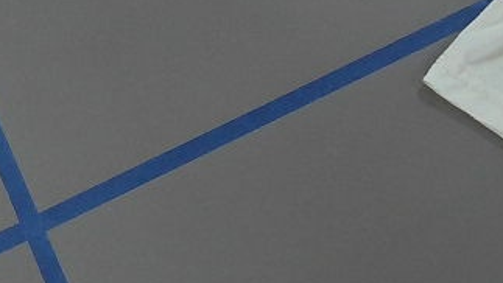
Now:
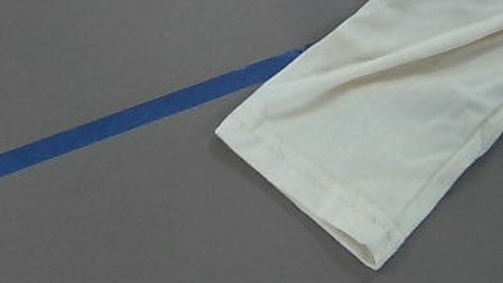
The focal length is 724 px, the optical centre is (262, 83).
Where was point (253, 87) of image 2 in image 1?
[451, 37]
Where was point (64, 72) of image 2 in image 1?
[284, 40]
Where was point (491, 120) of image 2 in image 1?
out of view
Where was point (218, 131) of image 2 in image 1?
[426, 79]
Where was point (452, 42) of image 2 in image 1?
out of view
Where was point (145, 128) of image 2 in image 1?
[360, 82]
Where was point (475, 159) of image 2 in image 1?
out of view
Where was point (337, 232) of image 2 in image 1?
out of view
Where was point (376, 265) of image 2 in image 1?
out of view
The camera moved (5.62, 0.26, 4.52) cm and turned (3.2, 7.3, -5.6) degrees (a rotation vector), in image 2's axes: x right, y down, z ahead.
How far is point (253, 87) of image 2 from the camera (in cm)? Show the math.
Same point in image 1: (451, 37)
Lens distortion: small
With the camera's turn undone = (451, 37) rotated by (-3.2, -7.3, 5.6) degrees = (357, 92)
Parallax in x = 357 − 253 = 104 px
Pixels from centre = 357 − 262 = 95 px
Depth = (focal length × move right − pixels from centre × move ahead) ÷ parallax = (724 × 5.62 − 95 × 4.52) ÷ 104 = (4068.88 − 429.4) ÷ 104 = 3639.48 ÷ 104 = 35.0 cm
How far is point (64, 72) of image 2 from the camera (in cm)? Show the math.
Same point in image 1: (284, 40)
Lens distortion: small
With the camera's turn undone = (284, 40) rotated by (-3.2, -7.3, 5.6) degrees = (194, 78)
Parallax in x = 194 − 64 = 130 px
Pixels from centre = 194 − 262 = -68 px
Depth = (focal length × move right − pixels from centre × move ahead) ÷ parallax = (724 × 5.62 − (-68) × 4.52) ÷ 130 = (4068.88 − (-307.36)) ÷ 130 = 4376.24 ÷ 130 = 33.7 cm
